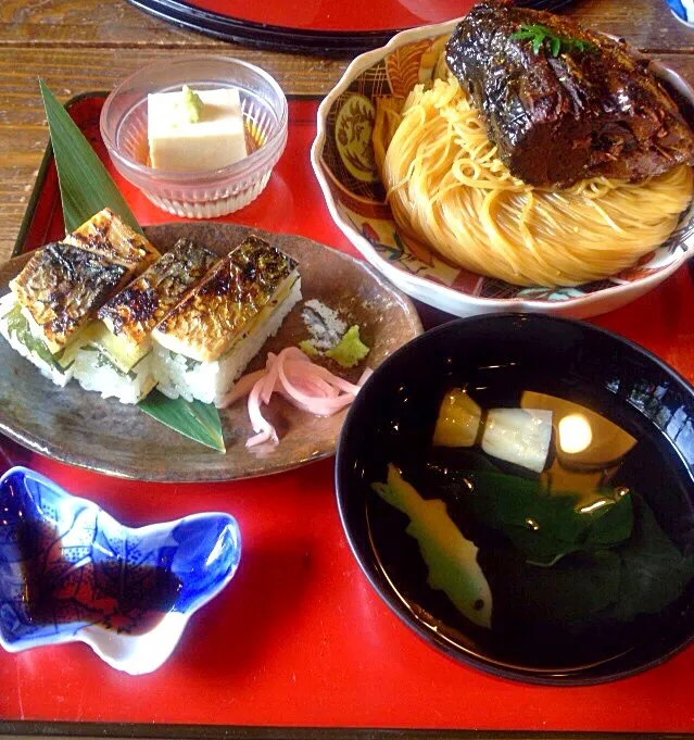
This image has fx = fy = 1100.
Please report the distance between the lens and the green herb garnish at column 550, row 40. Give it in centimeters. Around 45.0 cm
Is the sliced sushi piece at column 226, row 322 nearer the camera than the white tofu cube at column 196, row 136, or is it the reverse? The sliced sushi piece
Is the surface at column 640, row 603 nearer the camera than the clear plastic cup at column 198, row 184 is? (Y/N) Y
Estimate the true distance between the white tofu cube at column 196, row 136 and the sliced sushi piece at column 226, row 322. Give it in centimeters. Around 11.1 cm
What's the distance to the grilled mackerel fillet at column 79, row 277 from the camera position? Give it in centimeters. Around 43.8 cm
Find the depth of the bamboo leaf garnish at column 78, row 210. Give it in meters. Around 0.483 m
